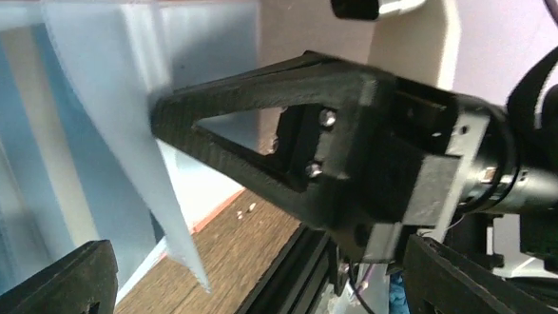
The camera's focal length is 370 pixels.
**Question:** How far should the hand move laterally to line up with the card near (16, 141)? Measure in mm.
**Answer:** left by 66 millimetres

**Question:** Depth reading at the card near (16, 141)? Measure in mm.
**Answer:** 100 millimetres

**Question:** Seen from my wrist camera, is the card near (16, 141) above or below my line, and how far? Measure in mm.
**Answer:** up by 25 millimetres

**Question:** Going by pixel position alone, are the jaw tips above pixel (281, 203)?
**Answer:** no

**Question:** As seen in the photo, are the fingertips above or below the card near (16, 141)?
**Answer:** below

